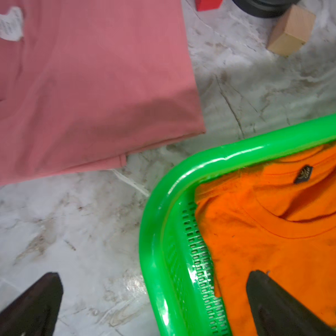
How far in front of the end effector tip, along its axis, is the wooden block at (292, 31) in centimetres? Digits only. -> 18.2
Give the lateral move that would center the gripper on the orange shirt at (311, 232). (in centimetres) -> right: 16.7
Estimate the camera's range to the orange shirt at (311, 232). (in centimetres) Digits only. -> 20.2
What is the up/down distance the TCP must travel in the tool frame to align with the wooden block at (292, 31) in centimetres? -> up: 12.4
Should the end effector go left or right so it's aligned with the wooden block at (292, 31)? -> right
